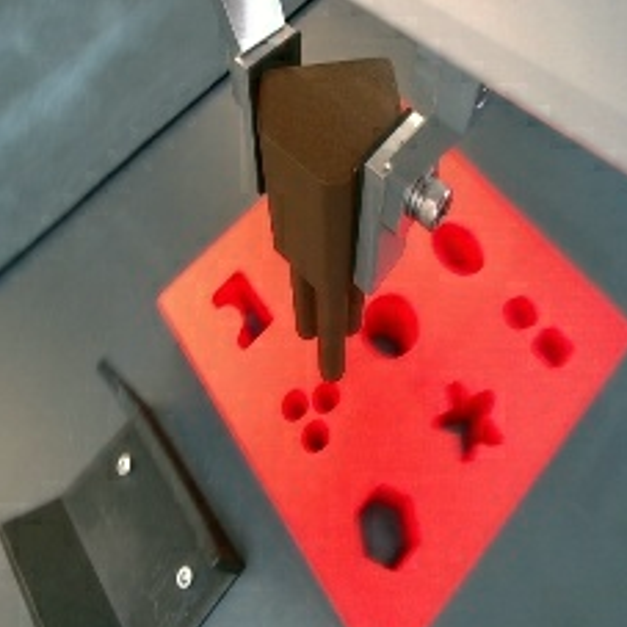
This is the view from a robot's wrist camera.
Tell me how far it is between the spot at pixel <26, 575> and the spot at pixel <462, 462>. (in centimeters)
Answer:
26.9 centimeters.
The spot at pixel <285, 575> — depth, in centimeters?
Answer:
28.4 centimeters.
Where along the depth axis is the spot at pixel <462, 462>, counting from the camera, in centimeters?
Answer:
25.7 centimeters.
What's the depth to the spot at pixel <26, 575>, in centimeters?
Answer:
25.7 centimeters.
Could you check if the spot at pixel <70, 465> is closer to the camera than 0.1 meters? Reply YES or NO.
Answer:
NO.
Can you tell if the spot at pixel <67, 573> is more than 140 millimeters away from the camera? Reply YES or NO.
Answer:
YES.
